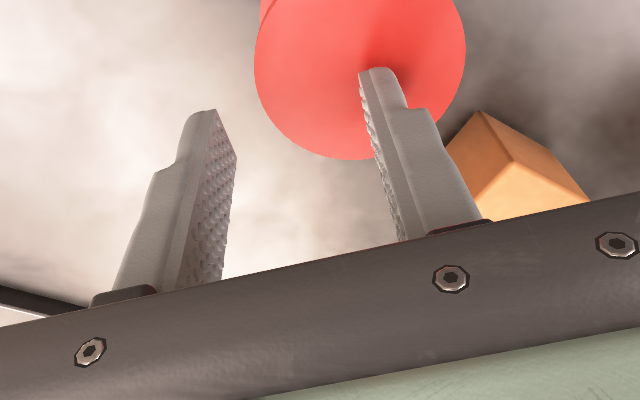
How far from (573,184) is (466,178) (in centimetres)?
4.9

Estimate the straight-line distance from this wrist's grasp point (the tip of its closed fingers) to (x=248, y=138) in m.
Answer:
0.078

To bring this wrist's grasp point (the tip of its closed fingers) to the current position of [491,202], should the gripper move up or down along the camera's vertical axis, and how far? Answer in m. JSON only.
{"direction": "down", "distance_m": 0.028}

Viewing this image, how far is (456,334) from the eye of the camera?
0.054 meters

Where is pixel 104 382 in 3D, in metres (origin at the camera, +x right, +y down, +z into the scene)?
(-0.028, 0.024, 0.061)

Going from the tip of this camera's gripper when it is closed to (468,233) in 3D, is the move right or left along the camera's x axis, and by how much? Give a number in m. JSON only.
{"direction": "right", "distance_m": 0.029}

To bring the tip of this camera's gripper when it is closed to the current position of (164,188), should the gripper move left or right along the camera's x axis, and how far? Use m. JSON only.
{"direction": "left", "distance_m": 0.030}

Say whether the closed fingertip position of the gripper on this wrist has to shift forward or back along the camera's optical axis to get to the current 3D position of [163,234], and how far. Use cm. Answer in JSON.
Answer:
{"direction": "back", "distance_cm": 4.9}

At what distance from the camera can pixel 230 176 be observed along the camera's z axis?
0.145 m

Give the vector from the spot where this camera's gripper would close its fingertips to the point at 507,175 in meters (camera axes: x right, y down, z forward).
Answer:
(0.085, 0.017, 0.040)

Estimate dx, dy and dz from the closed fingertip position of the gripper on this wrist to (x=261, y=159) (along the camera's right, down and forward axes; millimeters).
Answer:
(-21, 7, 81)

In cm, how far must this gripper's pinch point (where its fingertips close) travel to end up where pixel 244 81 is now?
6.5

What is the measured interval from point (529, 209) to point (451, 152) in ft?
0.147

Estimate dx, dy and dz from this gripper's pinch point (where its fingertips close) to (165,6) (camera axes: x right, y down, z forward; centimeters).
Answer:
(-5.2, -4.9, 3.3)

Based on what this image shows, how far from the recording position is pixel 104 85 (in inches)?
7.95

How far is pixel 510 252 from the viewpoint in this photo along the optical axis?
0.061 m

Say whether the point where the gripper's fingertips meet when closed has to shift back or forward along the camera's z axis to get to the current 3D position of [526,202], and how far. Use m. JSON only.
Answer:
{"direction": "forward", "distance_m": 0.050}

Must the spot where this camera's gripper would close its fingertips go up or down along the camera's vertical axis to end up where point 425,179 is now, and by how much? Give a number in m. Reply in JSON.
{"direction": "down", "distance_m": 0.023}

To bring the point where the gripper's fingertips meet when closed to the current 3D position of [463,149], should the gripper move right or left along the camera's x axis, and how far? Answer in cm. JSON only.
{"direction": "right", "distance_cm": 7.6}

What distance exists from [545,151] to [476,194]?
5.7 cm
